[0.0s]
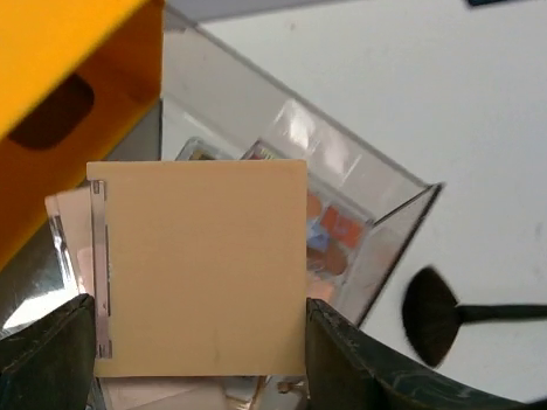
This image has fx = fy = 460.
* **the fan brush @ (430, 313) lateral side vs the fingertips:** right
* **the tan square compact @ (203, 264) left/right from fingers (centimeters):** 0.1 to the right
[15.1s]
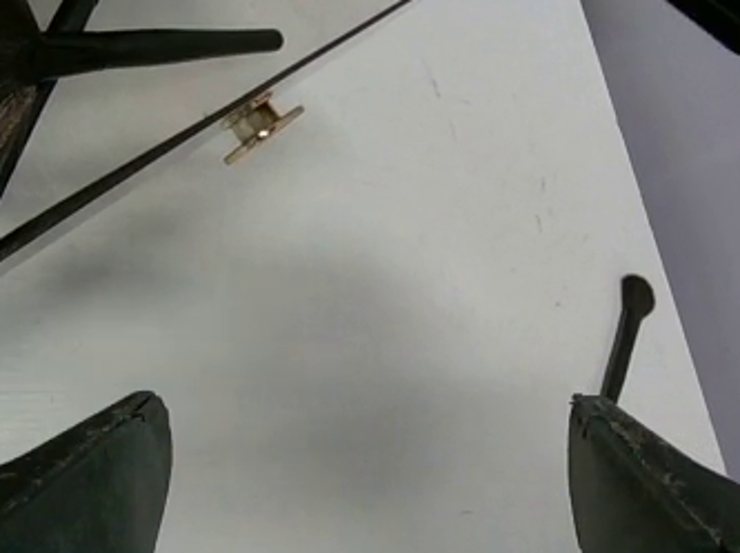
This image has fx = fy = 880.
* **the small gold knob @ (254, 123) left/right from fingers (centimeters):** 5.2 to the left
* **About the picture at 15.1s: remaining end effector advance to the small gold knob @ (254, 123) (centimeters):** 19.5
